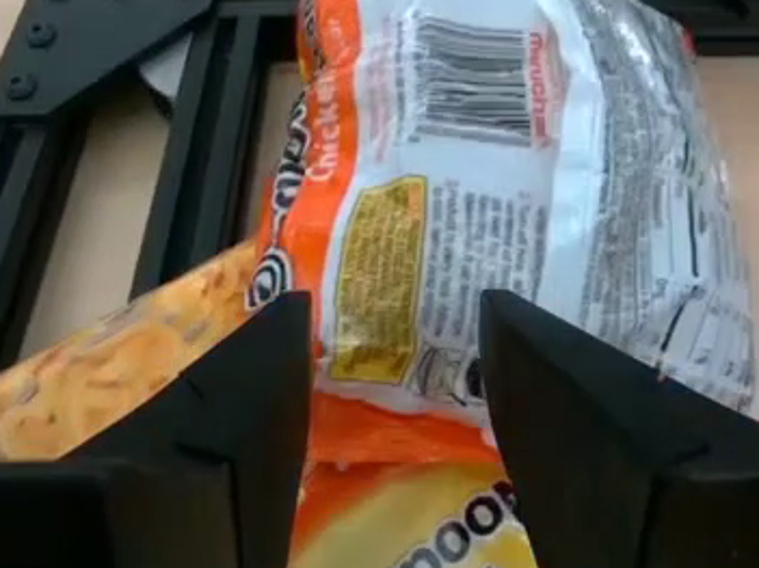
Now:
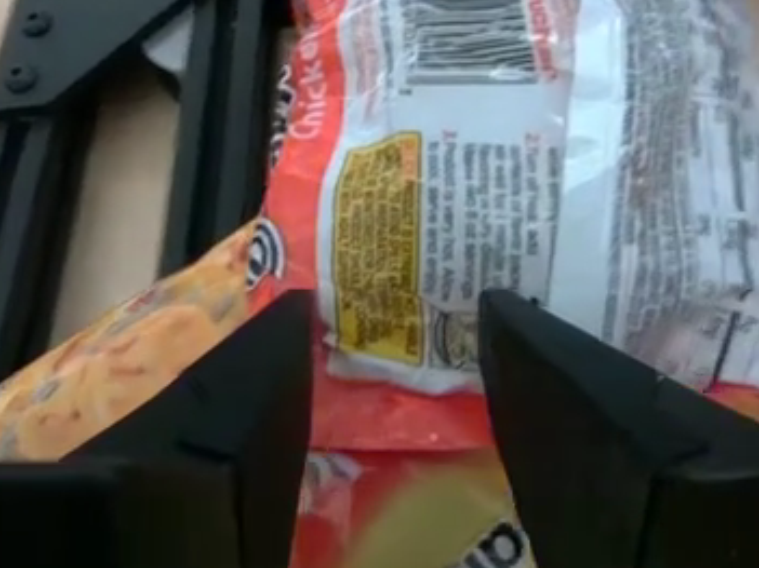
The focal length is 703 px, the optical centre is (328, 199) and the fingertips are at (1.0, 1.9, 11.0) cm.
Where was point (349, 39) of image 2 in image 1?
[363, 86]
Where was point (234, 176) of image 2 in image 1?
[215, 199]
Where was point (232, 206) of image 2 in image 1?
[211, 227]
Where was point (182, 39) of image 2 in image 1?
[178, 65]
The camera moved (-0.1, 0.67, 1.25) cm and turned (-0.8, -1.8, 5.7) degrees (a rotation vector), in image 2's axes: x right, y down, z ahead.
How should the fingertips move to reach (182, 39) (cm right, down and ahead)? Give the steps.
In image 1: (178, 65)
Lens distortion: small
Corrected for the turn = (178, 65) rotated by (0.8, 1.8, -5.7) degrees = (188, 70)
Parallax in y = 70 - 39 = 31 px
Pixels from centre = 70 - 199 = -129 px
Depth = (focal length * move down - pixels from centre * move ahead) / parallax = (703 * 0.67 - (-129) * 1.25) / 31 = (471.01 - (-161.25)) / 31 = 632.26 / 31 = 20.4 cm
Right of the camera = (x - centre x) * depth / focal length = (182 - 328) * 20.4 / 703 = -4.2 cm
Down from the camera = (y - centre y) * depth / focal length = (39 - 199) * 20.4 / 703 = -4.6 cm
Offset = (right, down, depth) - fingertips = (-4.2, -4.6, 20.4) - (1.0, 1.9, 11.0) = (-5.2, -6.5, 9.4) cm
Between the fingers? no
